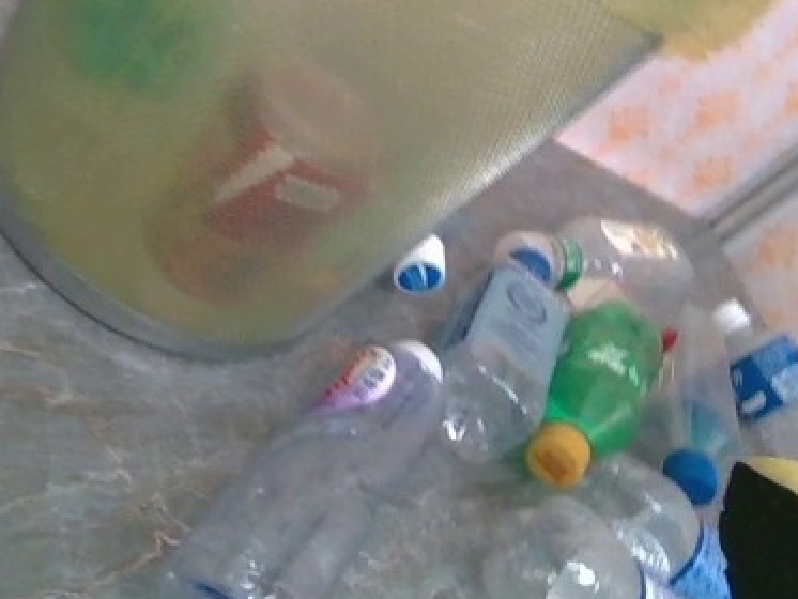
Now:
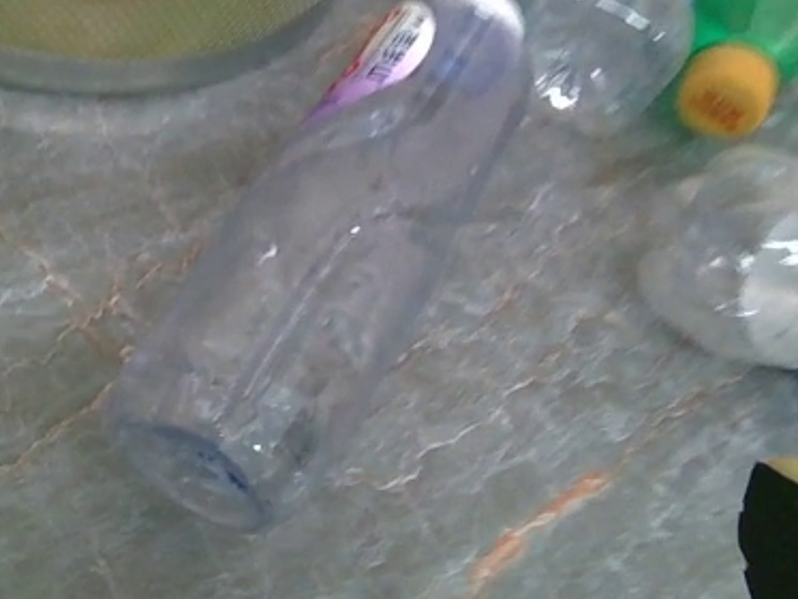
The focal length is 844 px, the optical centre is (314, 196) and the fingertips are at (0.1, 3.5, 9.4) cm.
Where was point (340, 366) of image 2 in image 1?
[316, 574]
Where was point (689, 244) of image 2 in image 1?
[520, 555]
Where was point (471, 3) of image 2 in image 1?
[417, 359]
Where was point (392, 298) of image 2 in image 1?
[350, 540]
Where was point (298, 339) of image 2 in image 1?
[299, 551]
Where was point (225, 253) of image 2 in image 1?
[260, 485]
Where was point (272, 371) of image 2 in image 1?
[283, 566]
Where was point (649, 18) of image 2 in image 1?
[519, 395]
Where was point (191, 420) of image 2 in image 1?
[235, 585]
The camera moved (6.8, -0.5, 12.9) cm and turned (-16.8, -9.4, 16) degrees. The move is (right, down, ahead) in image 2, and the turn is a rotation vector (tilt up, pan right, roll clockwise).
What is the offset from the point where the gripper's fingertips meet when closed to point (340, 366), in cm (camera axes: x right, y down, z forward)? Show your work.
In image 1: (316, 574)
Lens distortion: small
Without the rotation = (316, 574) rotated by (16.8, 9.4, -16) degrees = (515, 279)
Shift in x = 515 − 340 = 175 px
Pixels from centre = 515 − 314 = 201 px
Depth = (focal length × move right − pixels from centre × move ahead) / shift = (844 × 6.8 − 201 × 12.9) / 175 = (5739.2 − 2592.9) / 175 = 3146.3 / 175 = 18.0 cm
Right of the camera = (x − centre x) × depth / focal length = (340 − 314) × 18.0 / 844 = 0.6 cm
Down from the camera = (y − centre y) × depth / focal length = (366 − 196) × 18.0 / 844 = 3.6 cm
From the fingertips = (right, down, depth) − fingertips = (0.6, 3.6, 18.0) − (0.1, 3.5, 9.4) = (0.5, 0.1, 8.6) cm
Between the fingers? no
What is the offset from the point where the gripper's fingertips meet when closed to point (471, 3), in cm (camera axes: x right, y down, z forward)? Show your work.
In image 1: (417, 359)
Lens distortion: small
Without the rotation = (417, 359) rotated by (16.8, 9.4, -16) degrees = (567, 58)
Shift in x = 567 − 471 = 96 px
Pixels from centre = 567 − 314 = 253 px
Depth = (focal length × move right − pixels from centre × move ahead) / shift = (844 × 6.8 − 253 × 12.9) / 96 = (5739.2 − 3263.7) / 96 = 2475.5 / 96 = 25.8 cm
Right of the camera = (x − centre x) × depth / focal length = (471 − 314) × 25.8 / 844 = 4.8 cm
Down from the camera = (y − centre y) × depth / focal length = (3 − 196) × 25.8 / 844 = -5.9 cm
From the fingertips = (right, down, depth) − fingertips = (4.8, -5.9, 25.8) − (0.1, 3.5, 9.4) = (4.7, -9.4, 16.4) cm
Between the fingers? no
